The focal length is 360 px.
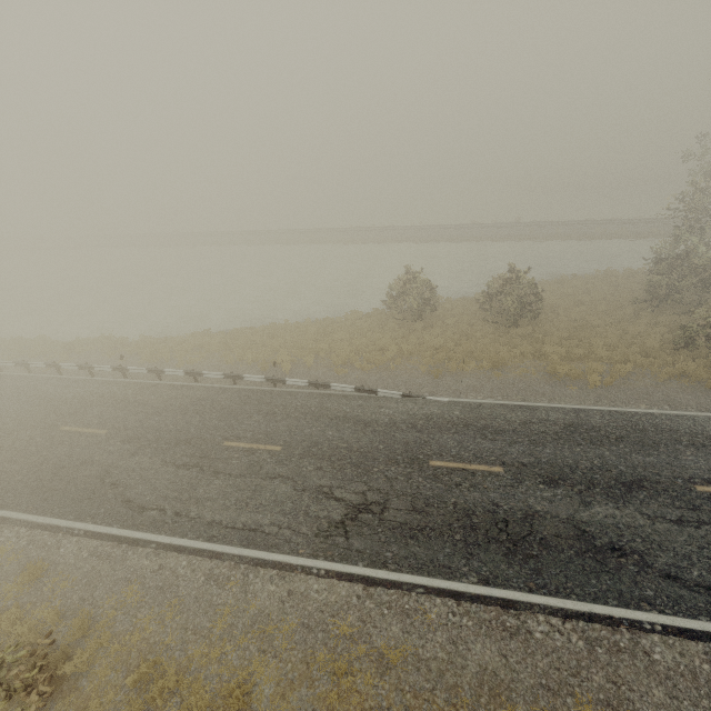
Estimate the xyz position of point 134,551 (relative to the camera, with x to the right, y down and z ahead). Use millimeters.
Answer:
(-6164, 5481, 9938)

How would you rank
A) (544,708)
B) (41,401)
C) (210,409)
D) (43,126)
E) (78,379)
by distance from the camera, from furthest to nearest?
(43,126) → (78,379) → (41,401) → (210,409) → (544,708)

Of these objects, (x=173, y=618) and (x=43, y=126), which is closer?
(x=173, y=618)

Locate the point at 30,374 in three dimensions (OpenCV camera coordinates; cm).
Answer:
(-1721, 103, 1883)

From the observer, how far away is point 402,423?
524 inches

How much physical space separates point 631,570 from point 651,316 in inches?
637

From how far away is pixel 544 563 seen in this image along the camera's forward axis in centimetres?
870

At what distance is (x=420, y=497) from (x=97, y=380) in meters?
16.8

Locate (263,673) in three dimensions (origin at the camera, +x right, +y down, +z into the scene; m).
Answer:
(-1.92, 6.65, 7.43)

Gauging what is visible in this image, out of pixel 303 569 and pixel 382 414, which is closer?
pixel 303 569

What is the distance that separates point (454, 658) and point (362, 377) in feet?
35.4

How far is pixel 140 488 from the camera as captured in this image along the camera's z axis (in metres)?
11.6

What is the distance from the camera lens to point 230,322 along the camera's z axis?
24188mm

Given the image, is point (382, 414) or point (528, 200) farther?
point (528, 200)

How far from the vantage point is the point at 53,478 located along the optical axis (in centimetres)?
1227

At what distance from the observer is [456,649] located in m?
7.55

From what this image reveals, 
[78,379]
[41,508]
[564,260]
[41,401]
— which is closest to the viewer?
[41,508]

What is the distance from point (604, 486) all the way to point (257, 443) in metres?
11.2

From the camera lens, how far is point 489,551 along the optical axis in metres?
9.05

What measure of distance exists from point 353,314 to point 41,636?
58.6 feet

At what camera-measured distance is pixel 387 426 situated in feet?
43.5
